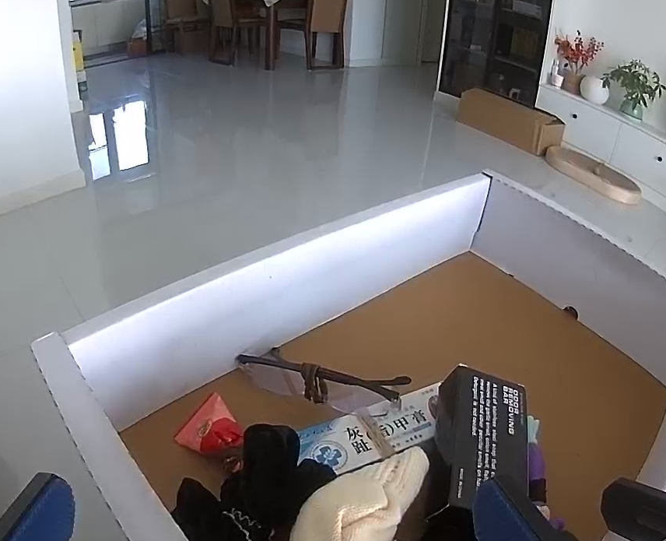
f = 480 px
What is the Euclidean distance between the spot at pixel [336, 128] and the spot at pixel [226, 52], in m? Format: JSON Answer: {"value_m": 2.246}
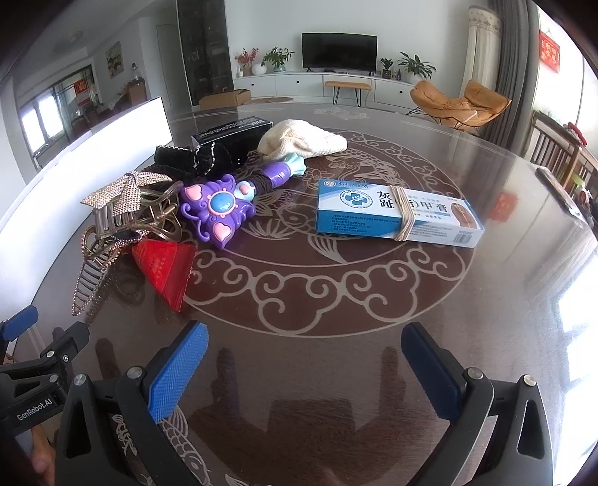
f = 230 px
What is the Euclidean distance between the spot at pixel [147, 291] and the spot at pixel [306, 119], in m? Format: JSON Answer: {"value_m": 0.370}
